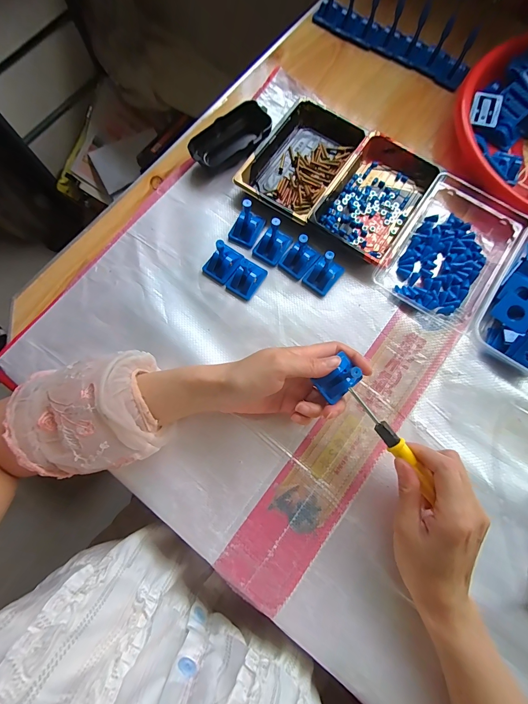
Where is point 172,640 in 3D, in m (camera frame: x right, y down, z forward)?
(-0.086, 0.273, 0.287)

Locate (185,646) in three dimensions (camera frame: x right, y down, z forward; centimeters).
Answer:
(-7.0, 26.1, 26.9)

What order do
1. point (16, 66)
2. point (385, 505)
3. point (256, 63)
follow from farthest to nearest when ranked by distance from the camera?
1. point (16, 66)
2. point (256, 63)
3. point (385, 505)

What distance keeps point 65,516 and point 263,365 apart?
1.006 meters

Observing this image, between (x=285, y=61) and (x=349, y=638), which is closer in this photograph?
(x=349, y=638)

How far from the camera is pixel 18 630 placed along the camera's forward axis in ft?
0.687

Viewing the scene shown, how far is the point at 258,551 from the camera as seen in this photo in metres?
0.303

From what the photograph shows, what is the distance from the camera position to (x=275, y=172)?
0.417 metres

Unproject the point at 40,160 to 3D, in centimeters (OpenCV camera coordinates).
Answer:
(-67.7, -57.8, 95.6)

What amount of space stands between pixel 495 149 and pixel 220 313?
42.8cm

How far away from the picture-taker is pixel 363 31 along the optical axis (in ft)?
1.547

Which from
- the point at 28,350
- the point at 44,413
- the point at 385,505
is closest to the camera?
the point at 44,413

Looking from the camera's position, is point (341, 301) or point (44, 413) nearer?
point (44, 413)

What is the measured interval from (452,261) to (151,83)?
1007 millimetres

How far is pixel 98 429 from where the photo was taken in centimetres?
26.3

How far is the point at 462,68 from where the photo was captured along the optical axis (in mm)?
446

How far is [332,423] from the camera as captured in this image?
1.101 feet

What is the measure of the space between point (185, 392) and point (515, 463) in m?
0.347

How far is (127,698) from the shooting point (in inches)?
8.74

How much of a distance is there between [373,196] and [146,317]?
12.73 inches

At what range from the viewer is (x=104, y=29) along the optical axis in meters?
0.845

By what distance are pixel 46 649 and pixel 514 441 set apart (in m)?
0.443

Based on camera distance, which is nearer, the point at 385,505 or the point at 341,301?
the point at 385,505
